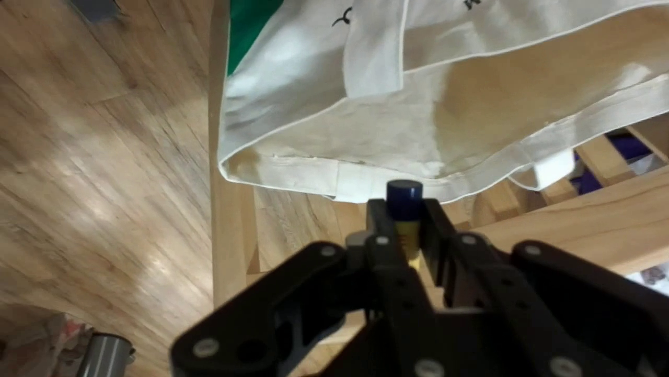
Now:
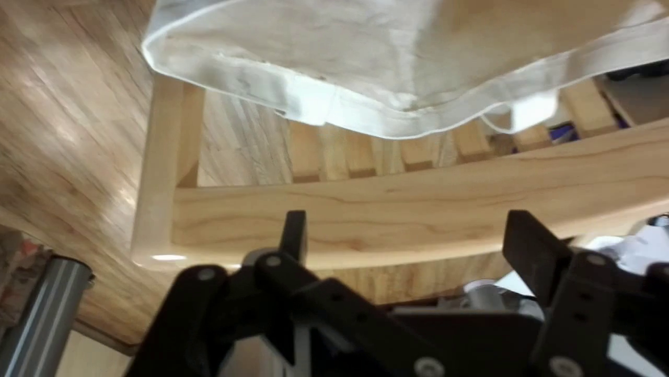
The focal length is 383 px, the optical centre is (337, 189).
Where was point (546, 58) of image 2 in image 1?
[555, 122]
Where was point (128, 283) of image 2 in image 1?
[165, 352]
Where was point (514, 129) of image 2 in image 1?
[540, 186]
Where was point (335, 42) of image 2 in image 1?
[365, 126]
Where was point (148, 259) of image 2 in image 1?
hidden
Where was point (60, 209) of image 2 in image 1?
[98, 286]
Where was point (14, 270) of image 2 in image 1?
[60, 353]
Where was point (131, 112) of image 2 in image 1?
[161, 187]
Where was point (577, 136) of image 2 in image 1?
[599, 184]
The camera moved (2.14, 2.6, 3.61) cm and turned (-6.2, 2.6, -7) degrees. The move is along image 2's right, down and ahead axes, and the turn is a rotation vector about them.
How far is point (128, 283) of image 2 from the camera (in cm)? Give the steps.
Same point in image 1: (165, 352)
Lens distortion: small
Without the rotation = (165, 352) rotated by (6.2, -2.6, 7) degrees = (134, 286)
Shift in x = 134 − 128 = 6 px, too small to triangulate
Estimated depth ≈ 230.5 cm
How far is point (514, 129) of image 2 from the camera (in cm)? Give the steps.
Same point in image 1: (540, 186)
Lens distortion: small
Without the rotation = (540, 186) rotated by (6.2, -2.6, 7) degrees = (520, 168)
Shift in y = 168 − 129 = 39 px
Pixels from centre = 168 − 189 = -21 px
Depth = (focal length × move down − pixels from centre × move ahead) ÷ shift = (383 × 2.6 − (-21) × 3.61) ÷ 39 = (995.8 − (-75.81)) ÷ 39 = 1071.61 ÷ 39 = 27.5 cm
